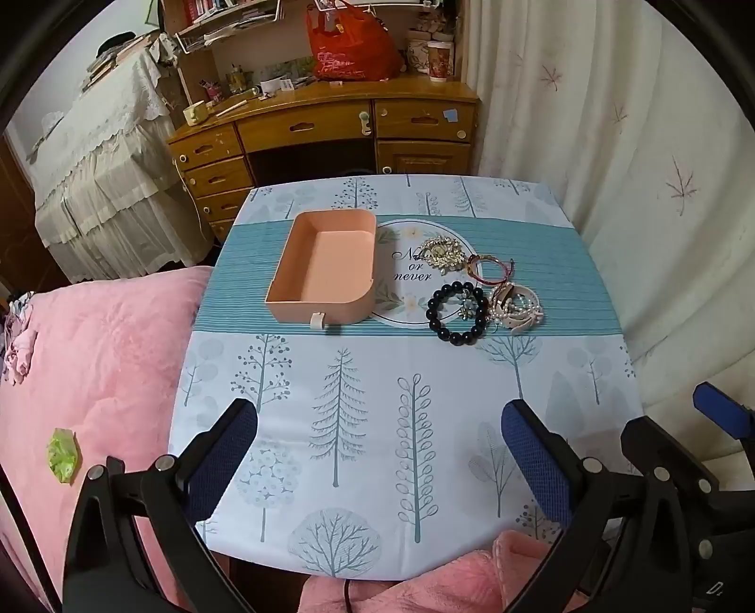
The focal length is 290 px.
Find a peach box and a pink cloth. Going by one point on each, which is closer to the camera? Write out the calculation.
Peach box: at (321, 284), depth ~ 40.8 cm
Pink cloth: at (130, 341), depth ~ 53.2 cm
Compare the depths: 40.8 < 53.2
Closer to the camera: peach box
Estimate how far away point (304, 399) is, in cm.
32.6
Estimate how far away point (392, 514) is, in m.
0.255
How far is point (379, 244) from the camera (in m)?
0.443
